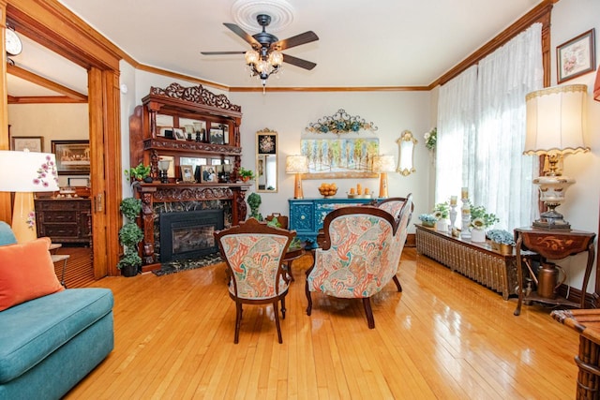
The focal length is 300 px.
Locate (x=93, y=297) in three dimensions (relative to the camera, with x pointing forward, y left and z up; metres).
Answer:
(2.04, 1.42, -0.67)

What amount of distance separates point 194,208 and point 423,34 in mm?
4162

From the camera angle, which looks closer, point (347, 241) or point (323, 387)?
point (323, 387)

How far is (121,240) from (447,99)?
5.41 m

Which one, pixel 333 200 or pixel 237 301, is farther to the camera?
pixel 333 200

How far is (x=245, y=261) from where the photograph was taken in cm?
230

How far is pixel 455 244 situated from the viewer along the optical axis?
403 cm

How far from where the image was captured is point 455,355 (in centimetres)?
217

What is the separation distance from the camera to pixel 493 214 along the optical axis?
11.8 ft

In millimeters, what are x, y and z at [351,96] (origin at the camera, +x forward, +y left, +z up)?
(5734, -987, 2011)

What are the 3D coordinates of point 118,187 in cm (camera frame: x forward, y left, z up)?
(411, 251, 17)

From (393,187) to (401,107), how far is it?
1569mm

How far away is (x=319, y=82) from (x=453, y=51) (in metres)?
2.19

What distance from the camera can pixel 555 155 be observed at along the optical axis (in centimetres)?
274

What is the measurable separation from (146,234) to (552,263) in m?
4.84

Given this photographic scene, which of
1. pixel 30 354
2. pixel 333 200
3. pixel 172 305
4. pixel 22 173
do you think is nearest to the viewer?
pixel 30 354

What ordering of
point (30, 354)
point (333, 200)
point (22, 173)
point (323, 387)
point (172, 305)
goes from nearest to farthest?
point (30, 354) < point (323, 387) < point (22, 173) < point (172, 305) < point (333, 200)

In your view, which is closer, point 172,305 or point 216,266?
point 172,305

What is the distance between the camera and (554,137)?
2604 millimetres

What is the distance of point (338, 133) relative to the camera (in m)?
5.73

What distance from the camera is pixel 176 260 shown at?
185 inches

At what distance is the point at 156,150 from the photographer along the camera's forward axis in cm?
444

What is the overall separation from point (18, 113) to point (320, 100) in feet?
20.2
